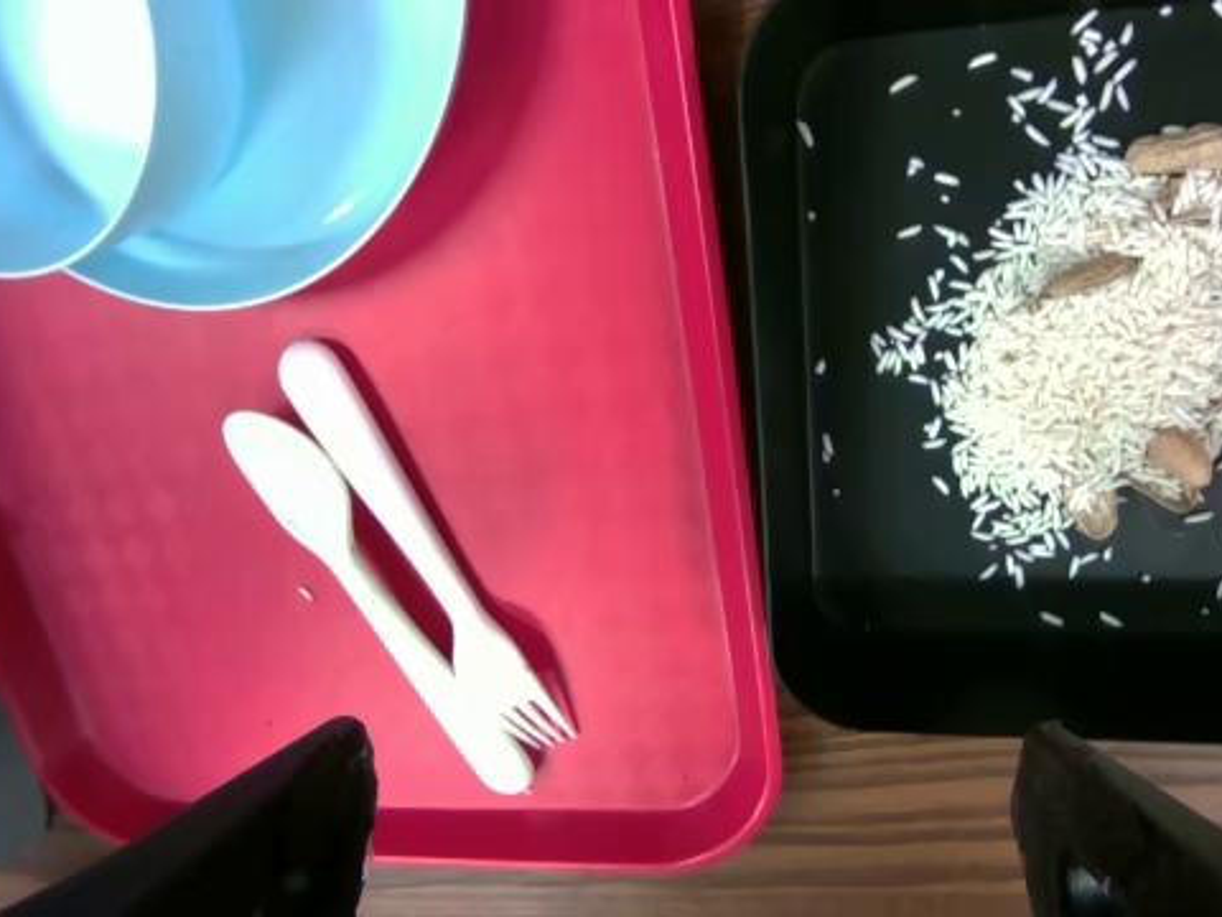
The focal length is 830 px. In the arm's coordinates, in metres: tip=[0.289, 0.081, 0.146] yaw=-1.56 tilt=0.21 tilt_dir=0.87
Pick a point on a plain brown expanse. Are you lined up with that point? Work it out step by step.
Plain brown expanse: pixel (884, 841)
Going straight down, the gripper lands at: (770, 458)
Offset right in the picture ~ 0.041 m
Offset up in the picture ~ -0.144 m
Picture right, in the arm's axes = (cos(yaw), sin(yaw)) = (cos(-1.56), sin(-1.56)) = (0.011, -1.000)
Picture up, in the arm's axes = (-sin(yaw), cos(yaw)) = (1.000, 0.011)
Move = offset right * picture right + offset up * picture up = 0.041 * (0.011, -1.000) + (-0.144) * (1.000, 0.011) = (-0.144, -0.043) m
Goal = tip + move = (0.289, 0.081) + (-0.144, -0.043) = (0.145, 0.038) m
Distance to move = sqrt((-0.144)**2 + (-0.043)**2) = 0.150 m
Lined up (within 0.02 m)? 0.150 >= 0.02, so no
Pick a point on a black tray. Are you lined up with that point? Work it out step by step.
Black tray: pixel (917, 650)
Going straight down, the gripper lands at: (770, 458)
Offset right in the picture ~ 0.045 m
Offset up in the picture ~ -0.066 m
Picture right, in the arm's axes = (cos(yaw), sin(yaw)) = (cos(-1.56), sin(-1.56)) = (0.011, -1.000)
Picture up, in the arm's axes = (-sin(yaw), cos(yaw)) = (1.000, 0.011)
Move = offset right * picture right + offset up * picture up = 0.045 * (0.011, -1.000) + (-0.066) * (1.000, 0.011) = (-0.066, -0.046) m
Goal = tip + move = (0.289, 0.081) + (-0.066, -0.046) = (0.223, 0.035) m
Distance to move = sqrt((-0.066)**2 + (-0.046)**2) = 0.080 m
Lined up (within 0.02 m)? 0.080 >= 0.02, so no
